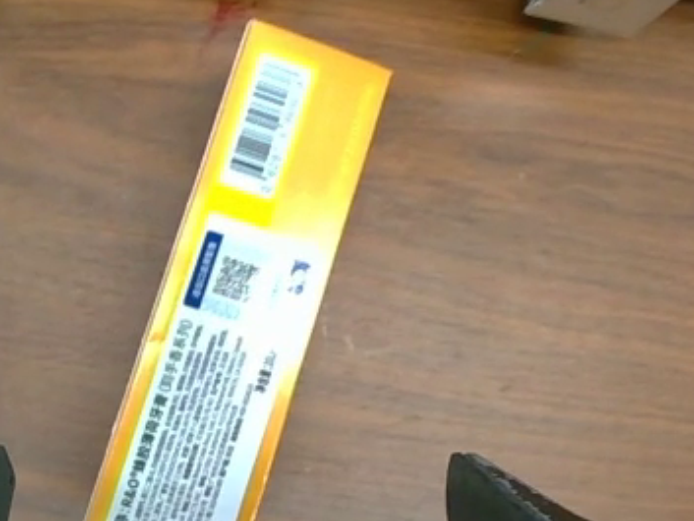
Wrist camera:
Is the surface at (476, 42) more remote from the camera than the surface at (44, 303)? yes
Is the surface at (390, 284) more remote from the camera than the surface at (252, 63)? yes
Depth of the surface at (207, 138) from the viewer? 10.8 inches
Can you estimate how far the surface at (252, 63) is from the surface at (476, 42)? 4.0 inches
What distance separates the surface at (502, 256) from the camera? 11.5 inches
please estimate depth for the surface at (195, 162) 10.7 inches
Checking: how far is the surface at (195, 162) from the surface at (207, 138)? 0.4 inches
